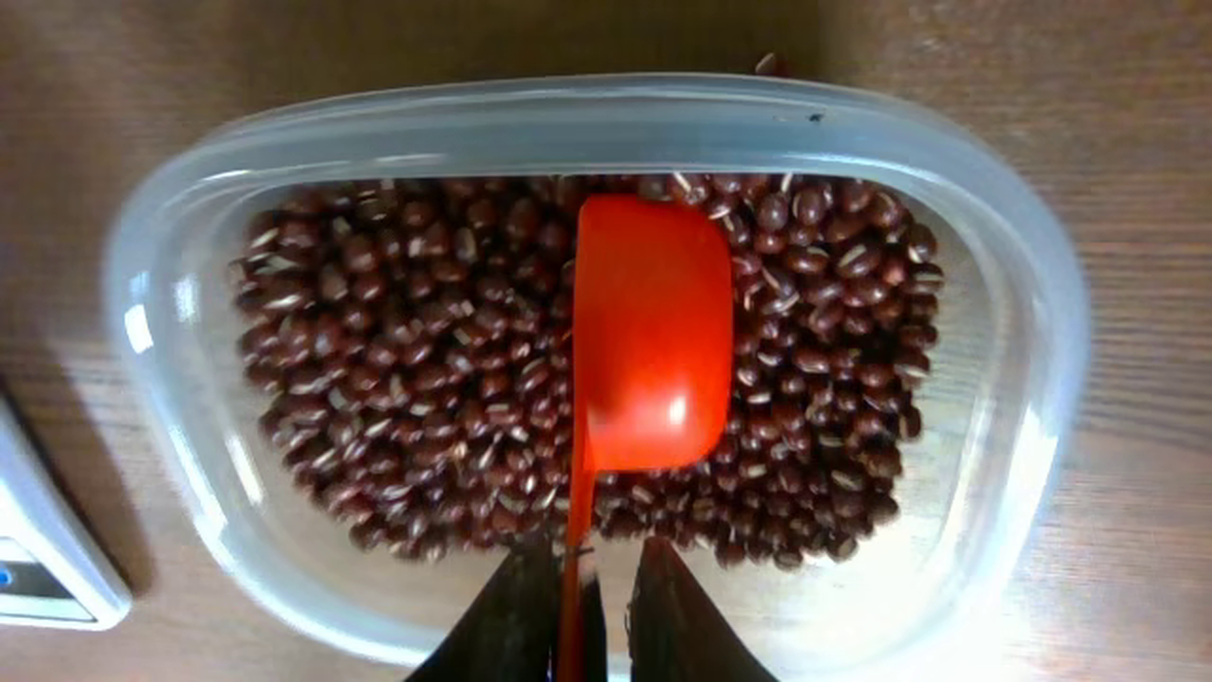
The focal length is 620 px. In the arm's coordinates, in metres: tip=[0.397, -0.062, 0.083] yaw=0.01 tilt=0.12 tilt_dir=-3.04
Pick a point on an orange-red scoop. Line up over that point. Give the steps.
Orange-red scoop: pixel (650, 332)
Spot straight below the gripper: (616, 468)
Gap right in the picture ≈ 0.004 m
Gap up in the picture ≈ 0.027 m
Picture right, in the arm's axes = (cos(yaw), sin(yaw)) = (cos(0.01), sin(0.01)) = (1.000, 0.010)
Picture up, in the arm's axes = (-sin(yaw), cos(yaw)) = (-0.010, 1.000)
Move = gap right · picture right + gap up · picture up = 0.004 · (1.000, 0.010) + 0.027 · (-0.010, 1.000) = (0.004, 0.027) m
New position = tip + move = (0.397, -0.062) + (0.004, 0.027) = (0.401, -0.035) m
Length of the move = √(0.004² + 0.027²) = 0.027 m
Lined up before the move (within 0.02 m)? 0.027 ≥ 0.02, so no
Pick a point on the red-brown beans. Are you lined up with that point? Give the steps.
Red-brown beans: pixel (396, 379)
Spot straight below the gripper: (616, 468)
Gap right in the picture ≈ -0.047 m
Gap up in the picture ≈ 0.010 m
Picture right, in the arm's axes = (cos(yaw), sin(yaw)) = (cos(0.01), sin(0.01)) = (1.000, 0.010)
Picture up, in the arm's axes = (-sin(yaw), cos(yaw)) = (-0.010, 1.000)
Move = gap right · picture right + gap up · picture up = -0.047 · (1.000, 0.010) + 0.010 · (-0.010, 1.000) = (-0.047, 0.010) m
New position = tip + move = (0.397, -0.062) + (-0.047, 0.010) = (0.350, -0.052) m
Length of the move = √((-0.047)² + 0.010²) = 0.048 m
Lined up (within 0.02 m)? 0.048 ≥ 0.02, so no
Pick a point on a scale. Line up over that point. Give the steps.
Scale: pixel (46, 567)
Spot straight below the gripper: (616, 468)
Gap right in the picture ≈ -0.226 m
Gap up in the picture ≈ -0.109 m
Picture right, in the arm's axes = (cos(yaw), sin(yaw)) = (cos(0.01), sin(0.01)) = (1.000, 0.010)
Picture up, in the arm's axes = (-sin(yaw), cos(yaw)) = (-0.010, 1.000)
Move = gap right · picture right + gap up · picture up = -0.226 · (1.000, 0.010) + (-0.109) · (-0.010, 1.000) = (-0.225, -0.111) m
New position = tip + move = (0.397, -0.062) + (-0.225, -0.111) = (0.172, -0.173) m
Length of the move = √((-0.225)² + (-0.111)²) = 0.251 m
Lined up before the move (within 0.02 m)? 0.251 ≥ 0.02, so no
